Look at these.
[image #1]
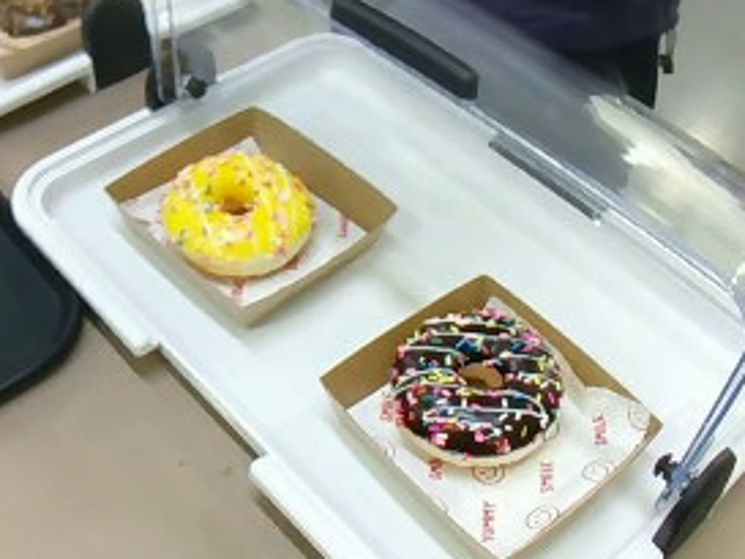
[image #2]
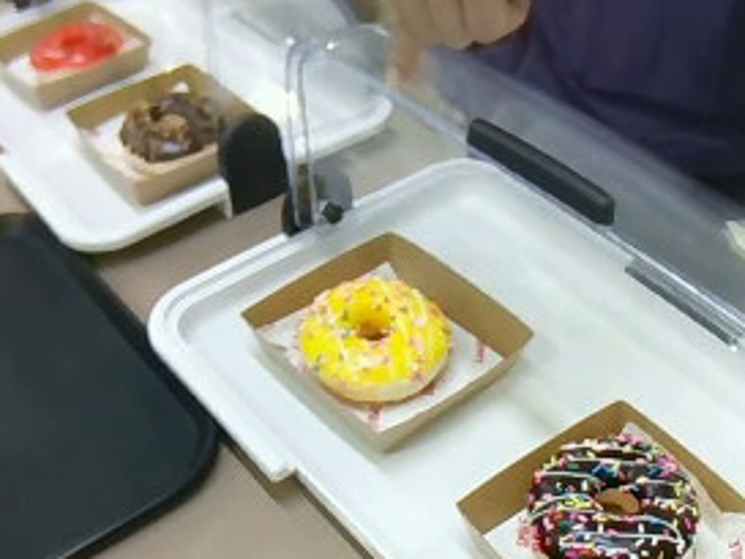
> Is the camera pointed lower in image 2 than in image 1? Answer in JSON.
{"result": "no"}
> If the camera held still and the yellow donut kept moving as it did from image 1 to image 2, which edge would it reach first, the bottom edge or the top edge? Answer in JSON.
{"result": "the bottom edge"}
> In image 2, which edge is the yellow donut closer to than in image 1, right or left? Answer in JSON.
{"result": "right"}
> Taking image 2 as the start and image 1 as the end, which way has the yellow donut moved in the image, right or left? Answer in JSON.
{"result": "left"}
